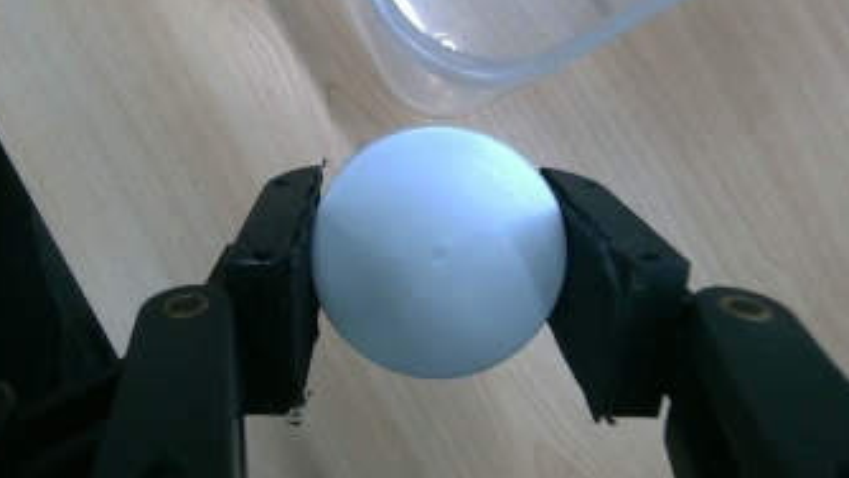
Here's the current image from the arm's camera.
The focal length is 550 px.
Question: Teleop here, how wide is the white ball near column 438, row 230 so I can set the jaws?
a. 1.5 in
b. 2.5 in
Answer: a. 1.5 in

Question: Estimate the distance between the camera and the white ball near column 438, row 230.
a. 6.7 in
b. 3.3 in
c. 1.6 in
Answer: b. 3.3 in

